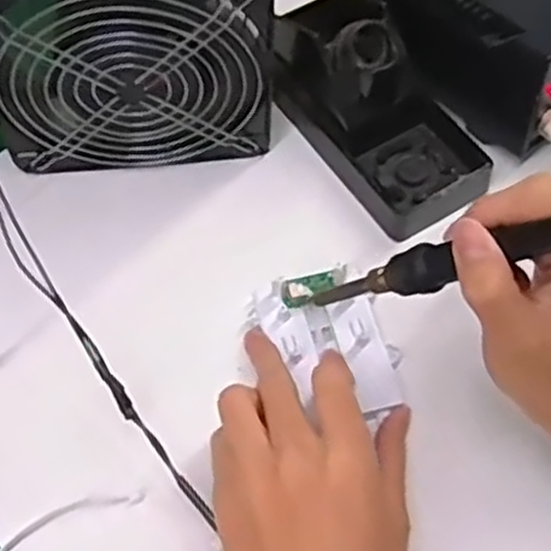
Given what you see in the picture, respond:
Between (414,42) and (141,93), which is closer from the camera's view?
(141,93)

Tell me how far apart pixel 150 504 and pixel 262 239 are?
16.2 centimetres

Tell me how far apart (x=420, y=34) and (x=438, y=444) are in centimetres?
23.5

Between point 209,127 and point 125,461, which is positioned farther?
point 209,127

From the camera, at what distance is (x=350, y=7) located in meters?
0.475

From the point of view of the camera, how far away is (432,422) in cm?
40.1

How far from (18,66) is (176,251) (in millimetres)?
140

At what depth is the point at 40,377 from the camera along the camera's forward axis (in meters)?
0.410

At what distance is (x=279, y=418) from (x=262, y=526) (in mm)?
48

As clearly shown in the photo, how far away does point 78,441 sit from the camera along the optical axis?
1.305ft

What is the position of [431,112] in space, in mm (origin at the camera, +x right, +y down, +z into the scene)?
(96, -100, 480)

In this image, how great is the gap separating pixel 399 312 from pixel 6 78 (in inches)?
9.19

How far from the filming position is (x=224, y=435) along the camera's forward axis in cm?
35.3

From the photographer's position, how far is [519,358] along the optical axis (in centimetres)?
32.5

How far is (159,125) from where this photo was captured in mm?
437

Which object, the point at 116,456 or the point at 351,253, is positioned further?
the point at 351,253

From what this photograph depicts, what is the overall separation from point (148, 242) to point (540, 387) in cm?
24.1

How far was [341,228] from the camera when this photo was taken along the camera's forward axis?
45.9cm

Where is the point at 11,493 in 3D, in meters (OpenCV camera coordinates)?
(-0.125, 0.103, 0.387)

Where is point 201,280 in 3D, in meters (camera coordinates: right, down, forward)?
(-0.042, 0.002, 0.459)

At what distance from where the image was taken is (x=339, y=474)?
0.330 m
